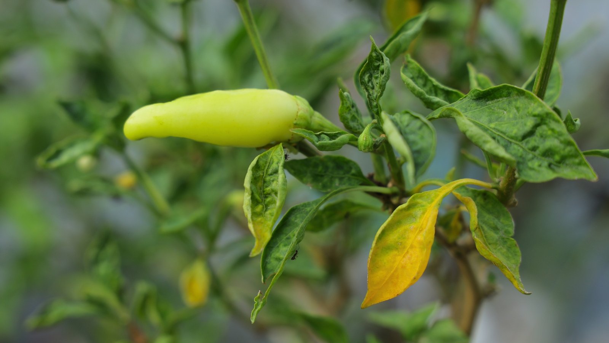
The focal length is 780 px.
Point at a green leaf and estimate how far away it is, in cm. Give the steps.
Location: (520, 133)
Opposite edges: (459, 100), (595, 176)
Apparent size = √((595 - 459)² + (176 - 100)²) = 156 px
Physical size ≈ 3.4 cm
Distance = focal length · physical size / apparent size = 780 · 3.4 / 156 = 17.0 cm
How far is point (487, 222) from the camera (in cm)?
18.6
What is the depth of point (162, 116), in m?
0.186
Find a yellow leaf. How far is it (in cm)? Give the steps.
Location: (405, 243)
Opposite edges: (364, 307), (461, 179)
Apparent size = √((461 - 364)² + (307 - 179)²) = 161 px
Physical size ≈ 3.7 cm
Distance = focal length · physical size / apparent size = 780 · 3.7 / 161 = 17.9 cm
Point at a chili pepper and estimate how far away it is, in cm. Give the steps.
Location: (230, 118)
Opposite edges: (125, 122), (337, 127)
Apparent size = √((337 - 125)² + (127 - 122)²) = 212 px
Physical size ≈ 5.1 cm
Distance = focal length · physical size / apparent size = 780 · 5.1 / 212 = 18.8 cm
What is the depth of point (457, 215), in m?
0.211
